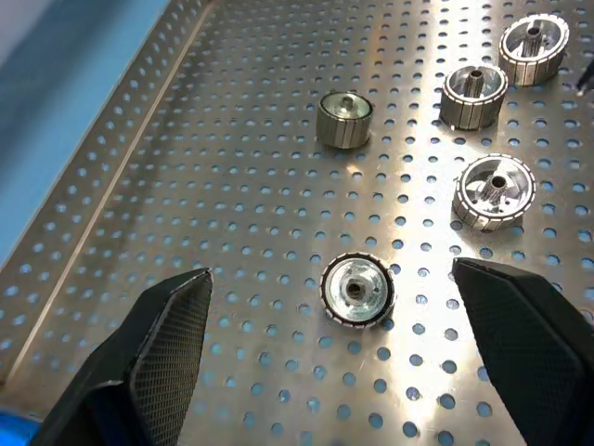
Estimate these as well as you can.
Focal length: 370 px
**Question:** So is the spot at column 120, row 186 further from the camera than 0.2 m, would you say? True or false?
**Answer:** true

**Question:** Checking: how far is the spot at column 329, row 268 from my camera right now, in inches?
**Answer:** 8.8 in

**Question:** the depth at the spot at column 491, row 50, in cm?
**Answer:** 29.3 cm

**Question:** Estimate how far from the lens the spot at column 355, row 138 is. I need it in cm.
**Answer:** 26.8 cm

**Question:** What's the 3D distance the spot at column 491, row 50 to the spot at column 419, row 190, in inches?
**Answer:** 5.8 in

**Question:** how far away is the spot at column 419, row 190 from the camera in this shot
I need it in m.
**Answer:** 0.248 m

